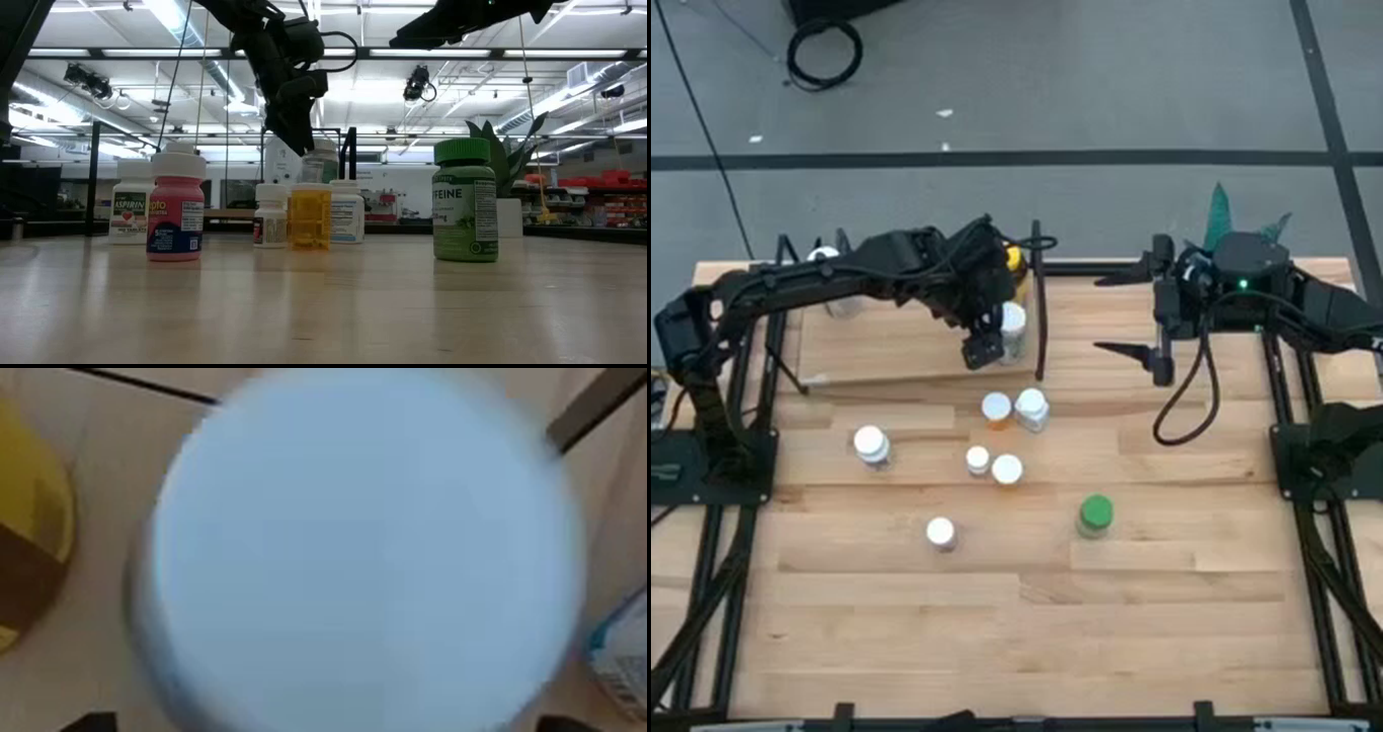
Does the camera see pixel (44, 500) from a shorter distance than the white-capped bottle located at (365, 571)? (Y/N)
N.
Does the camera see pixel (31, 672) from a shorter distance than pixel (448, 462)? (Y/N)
N.
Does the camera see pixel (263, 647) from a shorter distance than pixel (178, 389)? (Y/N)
Y.
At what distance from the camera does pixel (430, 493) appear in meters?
0.095 meters.
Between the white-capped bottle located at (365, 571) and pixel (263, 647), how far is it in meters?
0.014 meters.
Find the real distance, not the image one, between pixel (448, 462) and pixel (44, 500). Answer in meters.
0.108 meters.
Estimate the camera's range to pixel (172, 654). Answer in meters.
0.090 meters.
